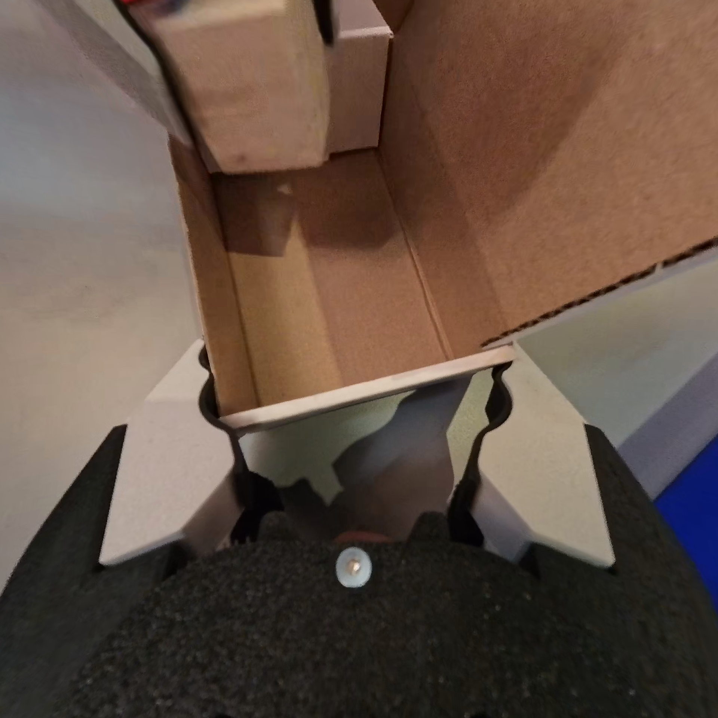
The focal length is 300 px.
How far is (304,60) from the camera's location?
0.090 metres

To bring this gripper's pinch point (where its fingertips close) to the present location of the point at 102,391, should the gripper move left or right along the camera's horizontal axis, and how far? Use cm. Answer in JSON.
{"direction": "left", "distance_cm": 12.2}

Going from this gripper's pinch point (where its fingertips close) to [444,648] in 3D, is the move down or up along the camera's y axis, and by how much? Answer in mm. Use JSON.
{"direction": "down", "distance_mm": 55}

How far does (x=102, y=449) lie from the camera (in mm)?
75

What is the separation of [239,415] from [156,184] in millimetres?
160

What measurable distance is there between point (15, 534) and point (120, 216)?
0.158 meters

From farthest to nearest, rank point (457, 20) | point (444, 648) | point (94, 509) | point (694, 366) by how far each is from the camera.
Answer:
point (694, 366)
point (457, 20)
point (94, 509)
point (444, 648)

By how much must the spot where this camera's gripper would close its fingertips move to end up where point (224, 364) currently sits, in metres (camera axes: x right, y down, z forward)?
(-0.049, 0.017, -0.042)

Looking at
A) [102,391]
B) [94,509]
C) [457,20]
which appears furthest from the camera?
[102,391]

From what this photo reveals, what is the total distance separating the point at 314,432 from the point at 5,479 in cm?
13.7

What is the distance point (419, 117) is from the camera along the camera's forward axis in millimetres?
134

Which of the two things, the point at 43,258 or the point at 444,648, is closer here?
the point at 444,648

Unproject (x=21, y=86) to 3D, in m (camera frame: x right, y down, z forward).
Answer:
(-0.199, -0.161, 0.178)

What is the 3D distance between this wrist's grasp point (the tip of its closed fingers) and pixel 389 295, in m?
0.028

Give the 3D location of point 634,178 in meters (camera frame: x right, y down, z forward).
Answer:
(0.067, -0.044, 0.073)

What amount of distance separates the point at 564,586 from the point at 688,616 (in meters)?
0.017

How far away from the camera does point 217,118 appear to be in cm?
9.7

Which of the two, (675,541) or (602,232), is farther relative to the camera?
(602,232)

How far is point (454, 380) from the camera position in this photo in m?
0.158

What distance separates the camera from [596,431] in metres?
0.079

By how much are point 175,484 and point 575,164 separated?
0.131 m

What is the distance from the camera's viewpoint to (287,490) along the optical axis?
5.54 inches

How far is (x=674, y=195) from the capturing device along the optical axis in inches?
2.66

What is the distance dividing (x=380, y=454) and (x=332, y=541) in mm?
45

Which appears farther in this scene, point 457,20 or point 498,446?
point 457,20

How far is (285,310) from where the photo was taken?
158mm

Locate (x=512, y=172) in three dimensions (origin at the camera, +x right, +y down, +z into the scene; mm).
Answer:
(51, -62, 99)
